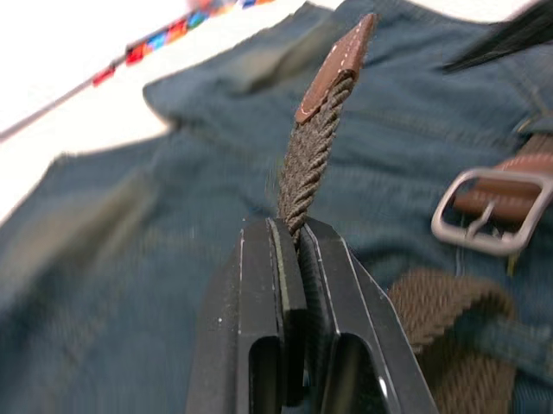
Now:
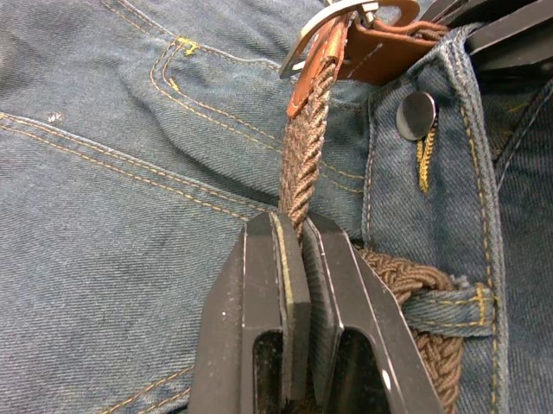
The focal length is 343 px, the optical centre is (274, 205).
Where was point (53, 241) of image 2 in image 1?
hidden
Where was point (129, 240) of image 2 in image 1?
hidden
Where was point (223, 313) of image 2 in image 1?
on the gripper
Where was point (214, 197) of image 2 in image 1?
hidden
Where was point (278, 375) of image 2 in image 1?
on the gripper
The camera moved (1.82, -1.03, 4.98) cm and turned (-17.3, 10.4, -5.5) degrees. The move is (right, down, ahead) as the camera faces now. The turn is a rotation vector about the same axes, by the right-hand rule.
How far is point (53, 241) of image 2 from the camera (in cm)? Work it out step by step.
Same point in image 1: hidden, so can't triangulate
Depth by eye ≈ 13.6 cm
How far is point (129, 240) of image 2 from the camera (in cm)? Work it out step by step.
Same point in image 1: hidden, so can't triangulate
Depth by eye ≈ 13.2 cm
